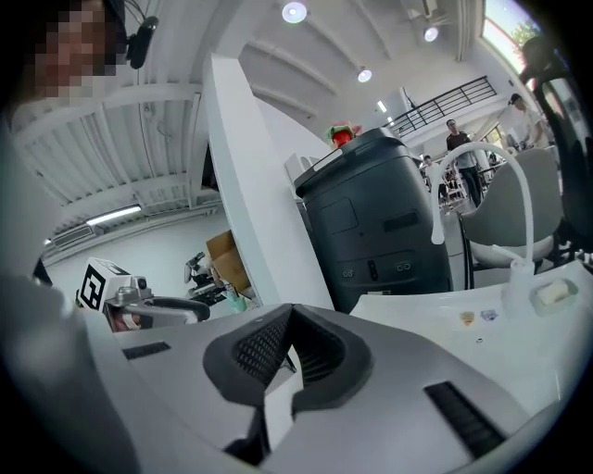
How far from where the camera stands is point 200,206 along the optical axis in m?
3.160

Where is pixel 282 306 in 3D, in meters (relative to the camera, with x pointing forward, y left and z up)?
(0.100, 0.010, -0.055)

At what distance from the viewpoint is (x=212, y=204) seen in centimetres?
334.5

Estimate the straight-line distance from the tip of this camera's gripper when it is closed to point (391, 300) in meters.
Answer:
0.414

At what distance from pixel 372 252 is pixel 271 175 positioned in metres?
0.528

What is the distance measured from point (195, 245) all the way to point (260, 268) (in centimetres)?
366.6

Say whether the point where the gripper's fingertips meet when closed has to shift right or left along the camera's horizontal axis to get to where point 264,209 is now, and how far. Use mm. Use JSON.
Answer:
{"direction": "left", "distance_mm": 112}

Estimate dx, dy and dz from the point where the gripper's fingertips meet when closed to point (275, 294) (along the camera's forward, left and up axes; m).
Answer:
(0.388, 0.067, -0.171)

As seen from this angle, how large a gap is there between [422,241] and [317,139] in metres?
3.489

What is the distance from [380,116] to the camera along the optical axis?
3959 mm

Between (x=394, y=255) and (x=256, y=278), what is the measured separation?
0.567 m

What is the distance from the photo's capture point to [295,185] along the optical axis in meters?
0.620

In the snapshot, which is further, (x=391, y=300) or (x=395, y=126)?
(x=395, y=126)

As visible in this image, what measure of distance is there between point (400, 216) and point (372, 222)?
0.332ft

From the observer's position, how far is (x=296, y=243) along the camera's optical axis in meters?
0.579

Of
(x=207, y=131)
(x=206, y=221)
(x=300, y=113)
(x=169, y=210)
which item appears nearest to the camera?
(x=207, y=131)

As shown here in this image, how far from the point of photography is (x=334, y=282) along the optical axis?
65.7 cm

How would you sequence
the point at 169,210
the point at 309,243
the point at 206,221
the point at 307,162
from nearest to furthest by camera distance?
the point at 309,243 → the point at 307,162 → the point at 169,210 → the point at 206,221

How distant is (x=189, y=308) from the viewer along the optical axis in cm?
17.2

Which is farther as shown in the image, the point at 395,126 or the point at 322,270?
the point at 395,126

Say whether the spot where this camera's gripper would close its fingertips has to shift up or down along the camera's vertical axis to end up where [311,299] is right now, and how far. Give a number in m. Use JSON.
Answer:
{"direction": "down", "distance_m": 0.221}

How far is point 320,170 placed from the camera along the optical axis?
51.6 centimetres

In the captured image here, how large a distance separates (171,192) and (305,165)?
2915mm

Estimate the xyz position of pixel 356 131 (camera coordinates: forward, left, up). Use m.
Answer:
(0.451, -0.237, 0.404)

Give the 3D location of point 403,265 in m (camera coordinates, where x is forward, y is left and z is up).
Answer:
(0.429, -0.391, -0.110)

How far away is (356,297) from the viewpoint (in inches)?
22.97

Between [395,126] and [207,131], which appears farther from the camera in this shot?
[395,126]
